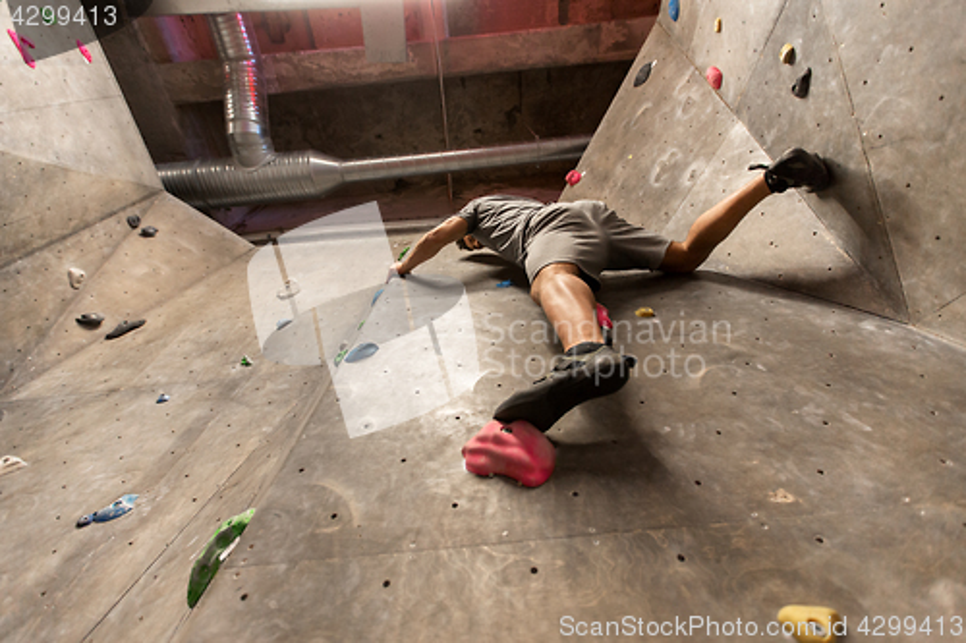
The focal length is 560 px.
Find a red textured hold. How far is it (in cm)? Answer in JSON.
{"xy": [511, 452], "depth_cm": 98.6}
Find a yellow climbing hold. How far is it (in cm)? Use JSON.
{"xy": [810, 622], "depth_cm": 72.5}
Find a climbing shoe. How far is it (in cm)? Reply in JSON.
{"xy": [568, 385], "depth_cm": 100.2}
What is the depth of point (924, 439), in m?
0.978
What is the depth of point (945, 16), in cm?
120.6
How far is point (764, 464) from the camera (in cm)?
96.9
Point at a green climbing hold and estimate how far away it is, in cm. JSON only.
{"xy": [215, 555], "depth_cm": 93.1}
